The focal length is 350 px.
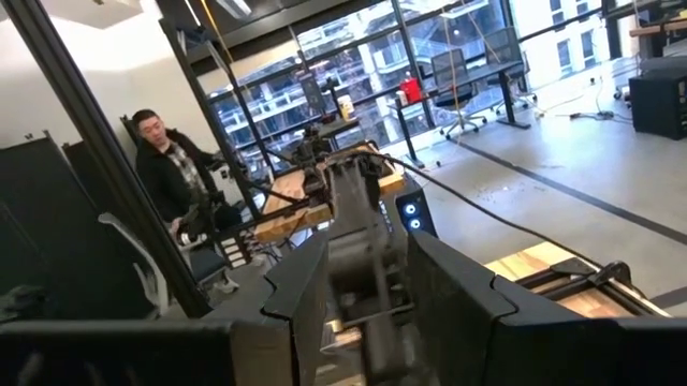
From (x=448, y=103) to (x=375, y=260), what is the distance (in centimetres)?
491.6

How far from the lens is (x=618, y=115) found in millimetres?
3547

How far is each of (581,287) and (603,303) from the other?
47 mm

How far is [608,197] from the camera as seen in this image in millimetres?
2411

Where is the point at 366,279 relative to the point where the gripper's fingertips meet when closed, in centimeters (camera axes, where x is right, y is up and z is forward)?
(1.2, -6.4, 21.3)

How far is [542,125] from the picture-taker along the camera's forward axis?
4.14 meters

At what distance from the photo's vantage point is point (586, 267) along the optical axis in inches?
27.86

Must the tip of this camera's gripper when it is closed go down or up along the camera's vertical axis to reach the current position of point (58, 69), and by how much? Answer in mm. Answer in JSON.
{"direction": "up", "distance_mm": 197}

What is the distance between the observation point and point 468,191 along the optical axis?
3297 mm

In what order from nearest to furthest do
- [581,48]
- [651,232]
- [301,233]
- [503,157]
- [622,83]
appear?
[301,233]
[651,232]
[503,157]
[622,83]
[581,48]

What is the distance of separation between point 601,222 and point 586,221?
0.08 meters

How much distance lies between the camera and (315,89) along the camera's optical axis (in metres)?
3.40

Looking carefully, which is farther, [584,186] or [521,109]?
[521,109]

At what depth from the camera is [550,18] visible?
4.59 metres

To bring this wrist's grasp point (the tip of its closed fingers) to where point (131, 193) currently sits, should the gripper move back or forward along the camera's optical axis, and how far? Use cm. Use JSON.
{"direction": "forward", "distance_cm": 45.9}

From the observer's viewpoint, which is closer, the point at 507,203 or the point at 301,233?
the point at 301,233

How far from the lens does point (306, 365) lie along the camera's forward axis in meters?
0.07

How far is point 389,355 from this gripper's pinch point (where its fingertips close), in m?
0.20

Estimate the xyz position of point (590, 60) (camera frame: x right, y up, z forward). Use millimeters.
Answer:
(3311, 1720, 4600)

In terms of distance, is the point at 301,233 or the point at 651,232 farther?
the point at 651,232

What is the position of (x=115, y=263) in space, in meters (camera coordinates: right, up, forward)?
(-1.895, -0.614, 2.906)

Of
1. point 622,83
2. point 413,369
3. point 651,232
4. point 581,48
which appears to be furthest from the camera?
point 581,48

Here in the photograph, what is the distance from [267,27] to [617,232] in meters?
4.60

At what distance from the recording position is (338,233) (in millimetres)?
348

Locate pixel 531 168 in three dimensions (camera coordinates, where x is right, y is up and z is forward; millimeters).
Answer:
(1777, 197, 3254)

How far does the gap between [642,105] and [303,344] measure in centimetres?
396.5

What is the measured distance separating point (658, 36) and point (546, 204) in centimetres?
183.8
